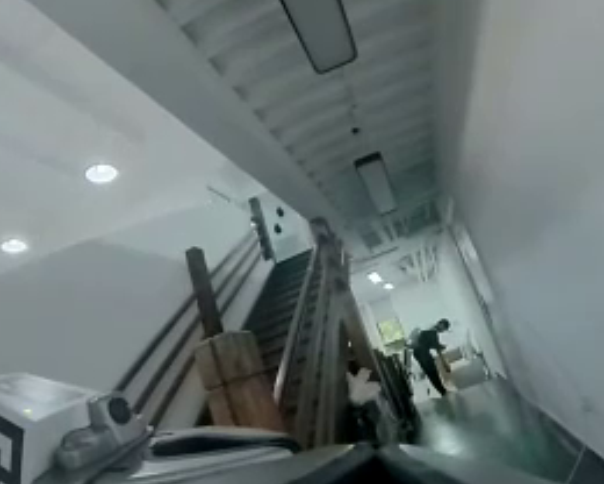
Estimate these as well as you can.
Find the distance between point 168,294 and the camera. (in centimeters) 329.1 centimeters.
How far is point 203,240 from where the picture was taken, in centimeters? 440.8 centimeters.
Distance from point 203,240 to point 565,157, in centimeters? 406.1 centimeters.
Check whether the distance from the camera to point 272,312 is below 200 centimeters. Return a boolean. False
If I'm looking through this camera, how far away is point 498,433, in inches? 91.7 inches.
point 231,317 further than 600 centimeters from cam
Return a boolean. False
